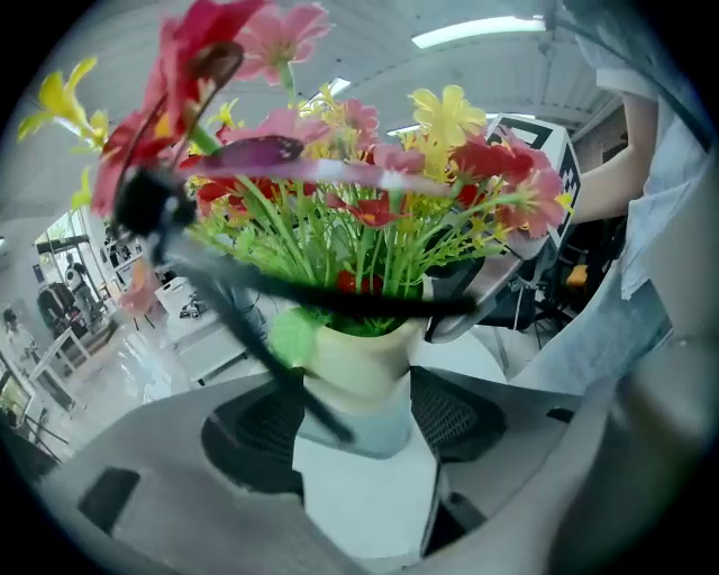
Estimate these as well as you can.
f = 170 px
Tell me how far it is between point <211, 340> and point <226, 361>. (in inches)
7.8 inches
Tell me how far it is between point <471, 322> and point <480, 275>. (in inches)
1.3 inches
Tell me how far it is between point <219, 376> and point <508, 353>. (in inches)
80.0 inches
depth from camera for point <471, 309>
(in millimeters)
102 millimeters
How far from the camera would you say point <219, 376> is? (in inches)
37.9 inches
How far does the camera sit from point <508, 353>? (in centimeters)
85.4 centimeters
